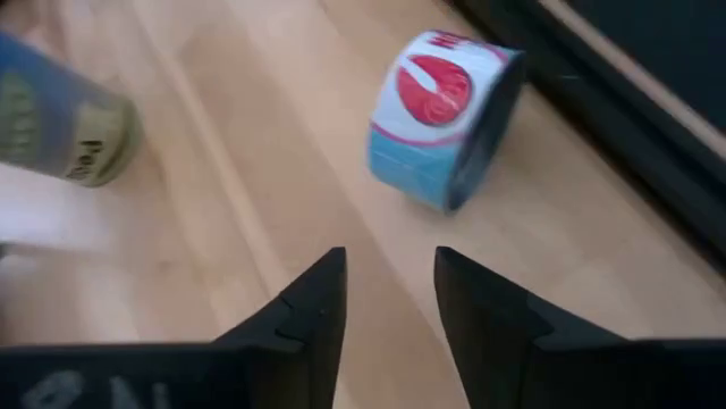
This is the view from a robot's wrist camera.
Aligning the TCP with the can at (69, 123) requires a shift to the left.
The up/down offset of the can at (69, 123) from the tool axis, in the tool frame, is 2.6 centimeters up.
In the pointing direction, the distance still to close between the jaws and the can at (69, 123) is 11.1 centimeters.
